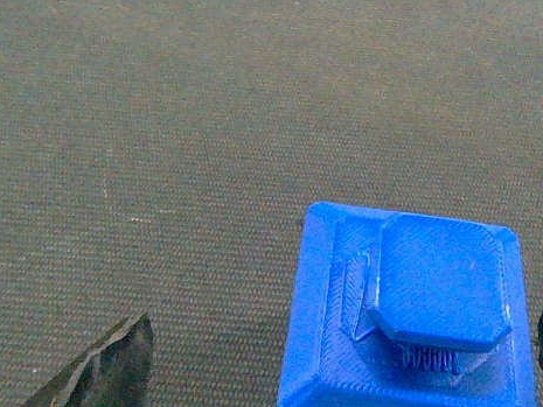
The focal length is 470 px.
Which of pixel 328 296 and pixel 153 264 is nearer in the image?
pixel 328 296

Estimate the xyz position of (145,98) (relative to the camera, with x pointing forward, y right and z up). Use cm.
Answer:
(22.4, -5.8, 4.8)

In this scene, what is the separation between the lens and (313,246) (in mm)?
97

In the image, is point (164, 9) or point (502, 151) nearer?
point (502, 151)

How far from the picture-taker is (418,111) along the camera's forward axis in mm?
217

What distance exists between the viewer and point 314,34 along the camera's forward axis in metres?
0.249

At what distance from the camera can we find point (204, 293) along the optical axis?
16.8 centimetres

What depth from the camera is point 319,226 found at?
0.099 meters

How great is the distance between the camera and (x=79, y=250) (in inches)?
7.06

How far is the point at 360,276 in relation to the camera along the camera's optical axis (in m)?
0.088

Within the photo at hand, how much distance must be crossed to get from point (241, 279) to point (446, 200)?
3.50 inches

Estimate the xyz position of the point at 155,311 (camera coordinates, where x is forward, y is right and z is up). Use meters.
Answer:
(0.165, -0.040, -0.038)

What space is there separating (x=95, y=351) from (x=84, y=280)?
0.096 m

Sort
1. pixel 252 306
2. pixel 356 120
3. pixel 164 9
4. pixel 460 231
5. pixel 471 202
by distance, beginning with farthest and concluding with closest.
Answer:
pixel 164 9, pixel 356 120, pixel 471 202, pixel 252 306, pixel 460 231

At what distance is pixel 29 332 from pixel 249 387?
77 millimetres

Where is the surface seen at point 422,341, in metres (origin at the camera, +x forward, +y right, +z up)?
(0.070, 0.023, -0.021)

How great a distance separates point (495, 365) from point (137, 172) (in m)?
0.159

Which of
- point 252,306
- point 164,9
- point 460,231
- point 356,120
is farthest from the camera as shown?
point 164,9

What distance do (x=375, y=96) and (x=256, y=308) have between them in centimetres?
11.9

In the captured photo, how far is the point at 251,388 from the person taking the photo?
14.9cm

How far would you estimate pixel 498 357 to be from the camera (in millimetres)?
79

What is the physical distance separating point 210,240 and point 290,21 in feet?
0.456

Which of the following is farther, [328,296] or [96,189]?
[96,189]
